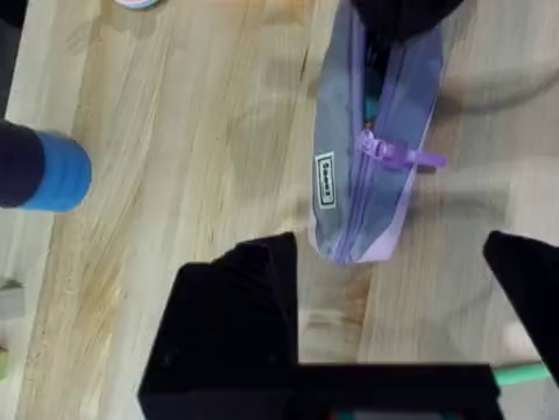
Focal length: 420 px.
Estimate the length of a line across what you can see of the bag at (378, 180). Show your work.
Physical size ≈ 15.5 cm
Opposite edges: (374, 260), (385, 44)
Size in pixels = √((385 - 374)² + (260 - 44)²) = 216 px
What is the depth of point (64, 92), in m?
0.434
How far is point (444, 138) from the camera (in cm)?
34.4
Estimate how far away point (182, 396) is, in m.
0.094
